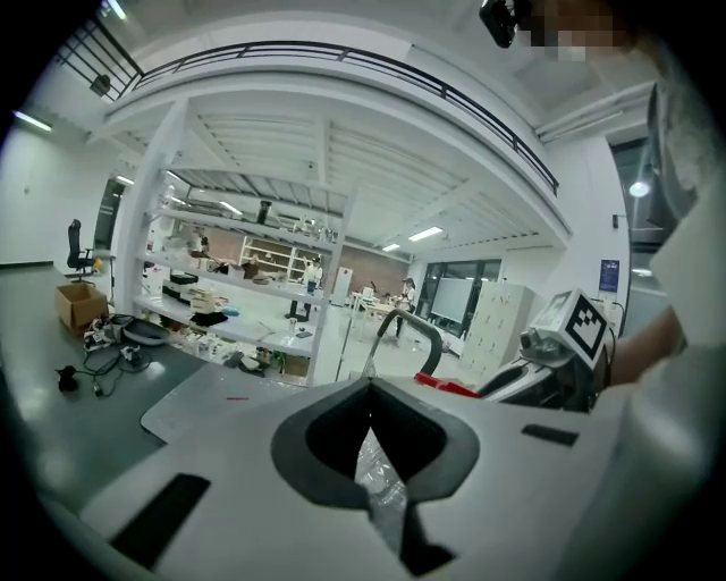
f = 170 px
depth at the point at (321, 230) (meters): 1.2
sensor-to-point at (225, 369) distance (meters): 0.9
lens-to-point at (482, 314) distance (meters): 2.9
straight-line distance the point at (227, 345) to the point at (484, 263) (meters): 5.3
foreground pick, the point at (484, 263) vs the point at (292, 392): point at (292, 392)
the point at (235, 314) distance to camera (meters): 1.4
